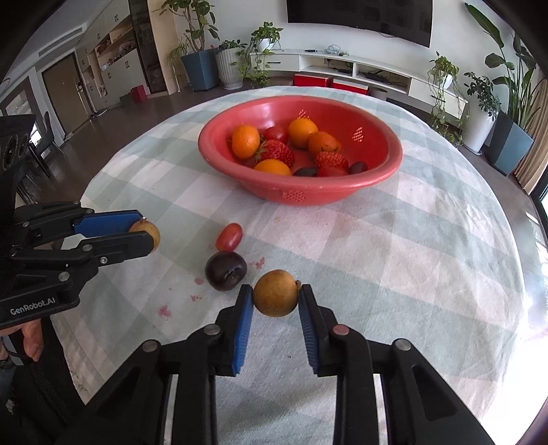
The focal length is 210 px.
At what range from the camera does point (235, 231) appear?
16.5 cm

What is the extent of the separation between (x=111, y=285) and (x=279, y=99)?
291mm

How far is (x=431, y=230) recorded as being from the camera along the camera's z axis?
0.168m

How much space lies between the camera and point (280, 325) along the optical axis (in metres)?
0.135

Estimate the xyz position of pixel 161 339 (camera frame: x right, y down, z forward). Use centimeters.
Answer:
(-8.6, 7.7, 12.9)

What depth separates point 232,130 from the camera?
0.698 feet

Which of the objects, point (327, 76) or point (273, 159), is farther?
point (327, 76)

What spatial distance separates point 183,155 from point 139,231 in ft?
0.587

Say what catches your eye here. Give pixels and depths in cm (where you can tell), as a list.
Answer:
- red plastic colander bowl (308,197)
- dark purple plum (225,270): 13.8 cm
- small red oval tomato (228,236): 16.3 cm

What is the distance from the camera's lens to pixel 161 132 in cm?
31.6

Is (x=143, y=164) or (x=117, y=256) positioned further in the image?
(x=143, y=164)

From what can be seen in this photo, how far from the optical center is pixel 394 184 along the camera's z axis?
0.675 feet

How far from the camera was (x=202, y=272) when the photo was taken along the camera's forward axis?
0.527ft

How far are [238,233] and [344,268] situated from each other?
8.8cm

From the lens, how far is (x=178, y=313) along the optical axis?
5.58 inches

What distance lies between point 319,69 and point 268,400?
2246 mm

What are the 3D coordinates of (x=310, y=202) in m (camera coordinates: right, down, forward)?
(0.029, -0.029, 0.168)

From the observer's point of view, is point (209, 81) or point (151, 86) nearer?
point (209, 81)
